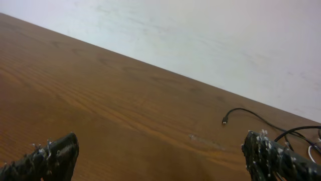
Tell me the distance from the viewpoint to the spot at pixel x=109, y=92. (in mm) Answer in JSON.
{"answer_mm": 423}
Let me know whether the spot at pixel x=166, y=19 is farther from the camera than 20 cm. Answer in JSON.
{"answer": true}
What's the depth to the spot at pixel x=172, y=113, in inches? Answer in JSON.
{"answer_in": 16.2}
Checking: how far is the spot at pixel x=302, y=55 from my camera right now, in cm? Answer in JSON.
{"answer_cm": 49.5}
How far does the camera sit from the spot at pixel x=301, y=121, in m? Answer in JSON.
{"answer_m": 0.539}
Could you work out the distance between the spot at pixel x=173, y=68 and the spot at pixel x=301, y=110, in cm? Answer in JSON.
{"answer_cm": 47.9}
